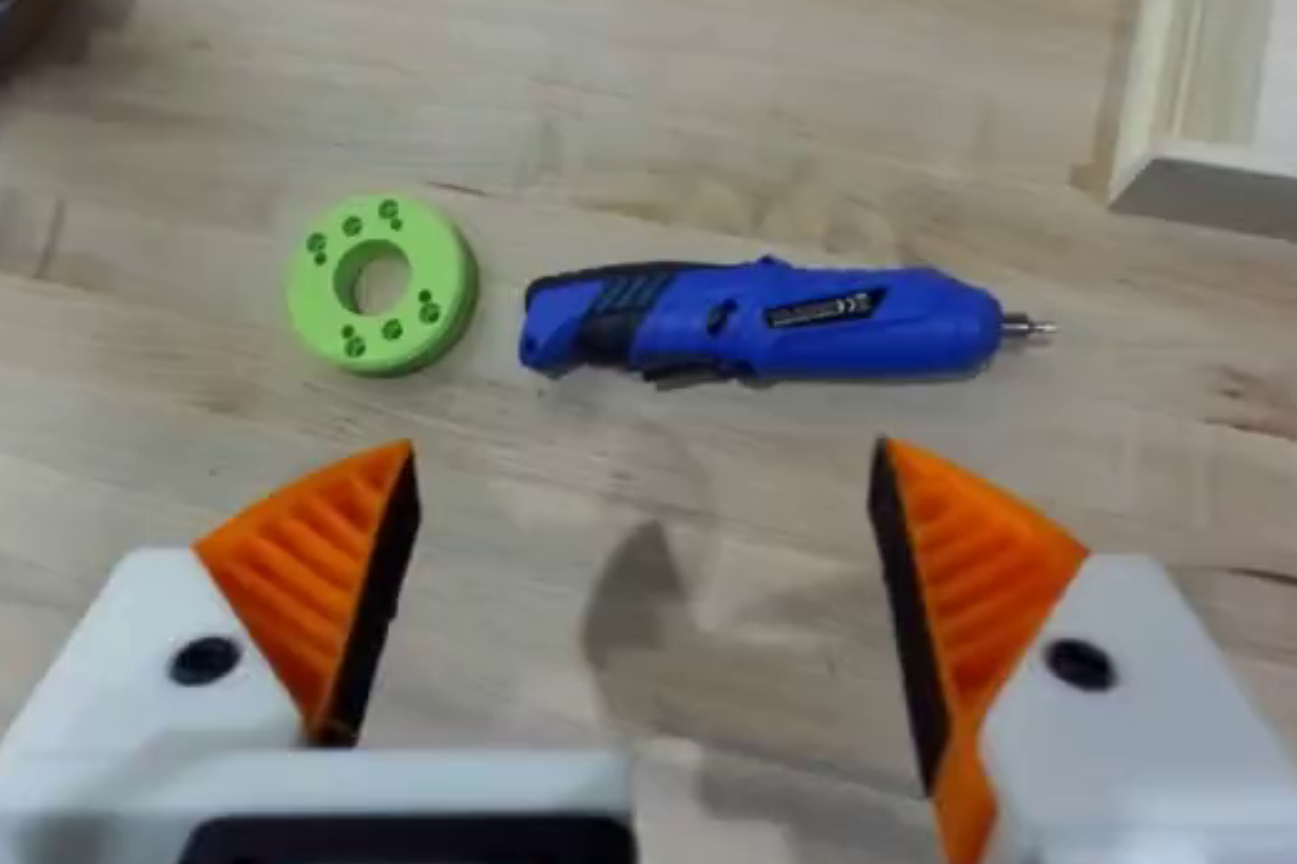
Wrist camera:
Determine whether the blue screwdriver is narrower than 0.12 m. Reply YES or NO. YES
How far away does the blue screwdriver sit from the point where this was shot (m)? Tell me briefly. Depth: 0.38 m.
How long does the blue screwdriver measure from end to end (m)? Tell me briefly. Somewhere around 0.22 m.
